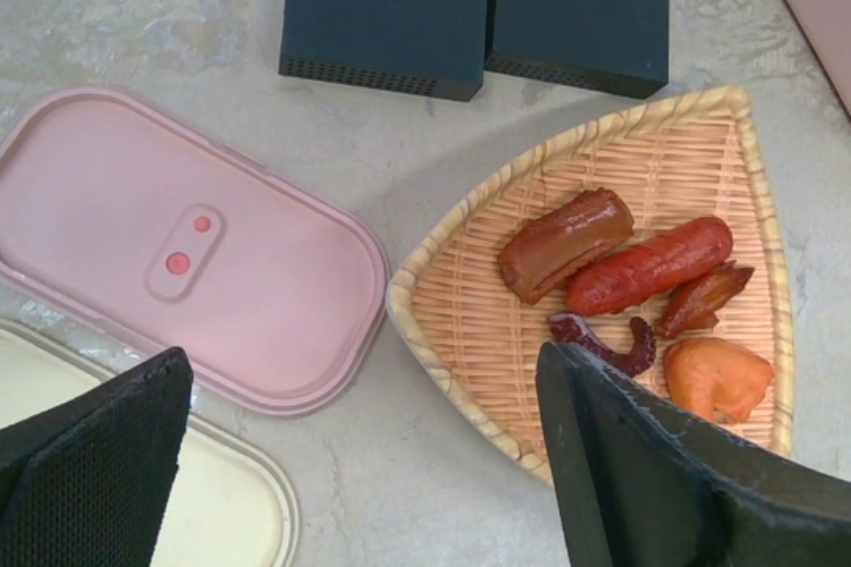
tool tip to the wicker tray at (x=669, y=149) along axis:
0.191 m
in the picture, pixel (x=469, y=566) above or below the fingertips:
below
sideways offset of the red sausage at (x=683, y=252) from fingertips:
0.143 m right
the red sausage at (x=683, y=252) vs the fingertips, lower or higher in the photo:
higher
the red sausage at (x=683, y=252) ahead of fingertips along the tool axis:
0.139 m
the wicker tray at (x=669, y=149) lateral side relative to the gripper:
right
